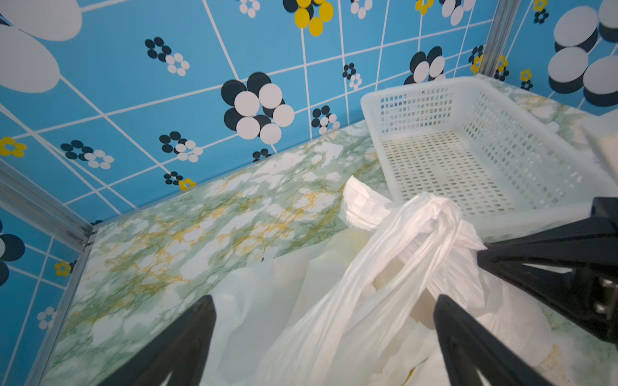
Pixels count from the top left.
When you look at this photo, can you tell me which of the two, the knot at column 436, row 206 or the spot at column 134, row 166, is positioned farther away from the camera that took it?
Answer:
the spot at column 134, row 166
Would you say the spot at column 530, row 162 lies more than 20 centimetres from where the camera is? (Y/N)
Answer:
Y
how far away is the spot at column 331, row 55 from the camera in this shot
[centimeters] Round it. Say it as you would aloud.
Answer:
fifty-one centimetres
How far does the camera sit from the spot at column 136, row 225? [centimeters] Round it. Say it as you would aloud.
Answer:
fifty-one centimetres
Would the spot at column 289, row 53 be more than 25 centimetres from the camera in this shot? (Y/N)
Answer:
Y
What distance is the spot at column 513, row 51 from the camera at? [centimeters] Round it. Say it as you would aloud.
Answer:
fifty-nine centimetres
From this vantage point, how far off is the spot at column 426, row 212? [centimeters] Round it. Say it as you would aloud.
Answer:
fifteen centimetres
